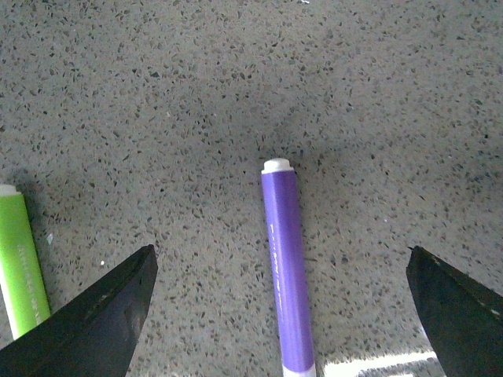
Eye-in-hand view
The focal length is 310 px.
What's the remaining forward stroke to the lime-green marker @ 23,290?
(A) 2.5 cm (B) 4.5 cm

A

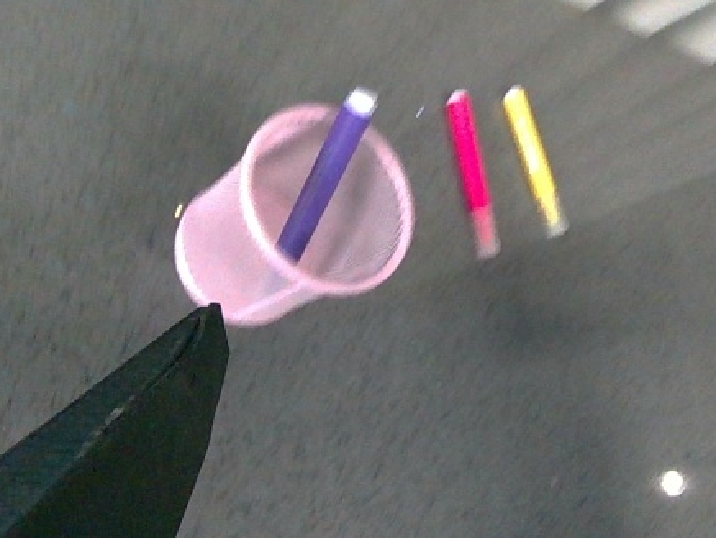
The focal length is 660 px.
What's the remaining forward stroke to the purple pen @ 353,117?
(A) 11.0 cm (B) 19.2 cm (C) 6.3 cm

B

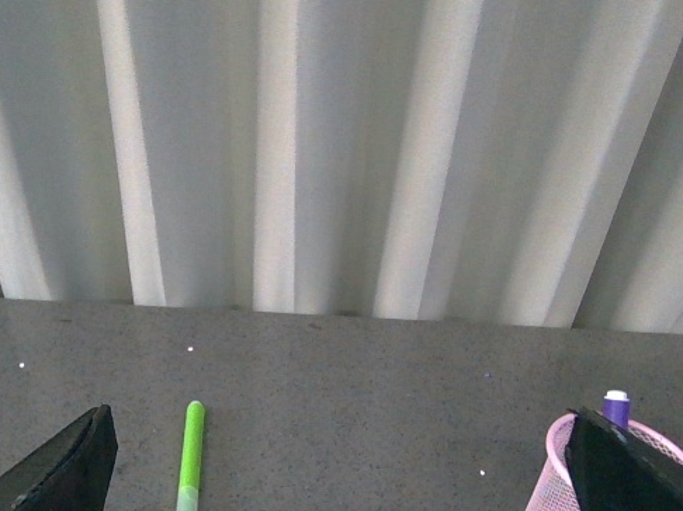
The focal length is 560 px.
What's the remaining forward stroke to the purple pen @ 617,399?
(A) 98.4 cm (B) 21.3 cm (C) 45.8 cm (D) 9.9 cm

B

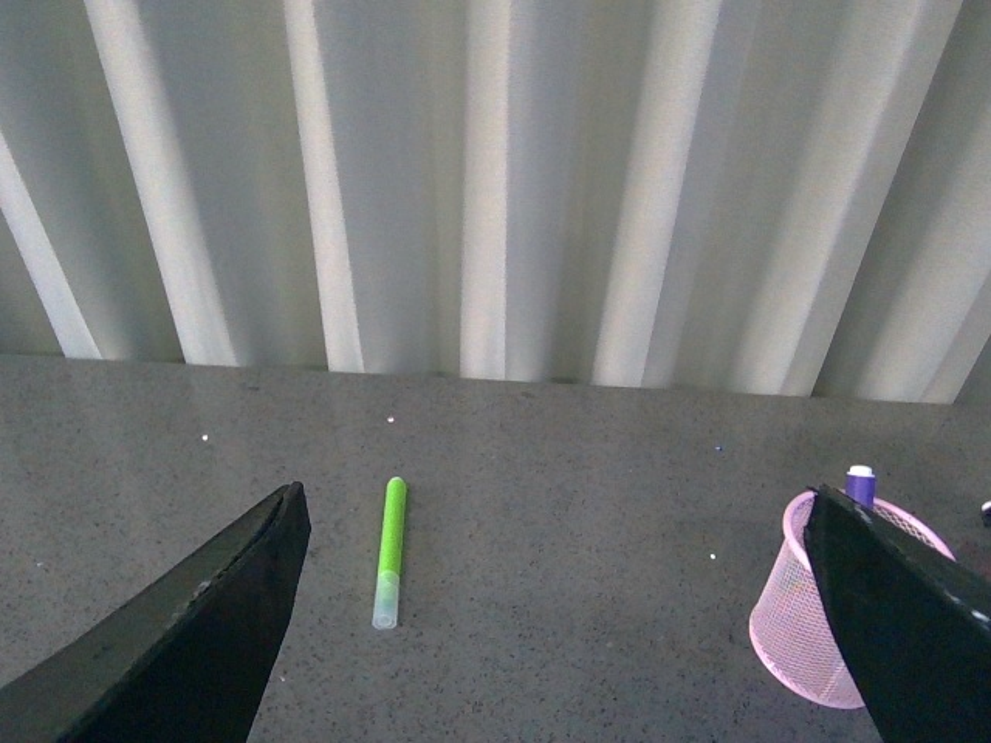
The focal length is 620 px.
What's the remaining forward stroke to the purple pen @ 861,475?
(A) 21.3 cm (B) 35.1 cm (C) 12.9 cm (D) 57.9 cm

A

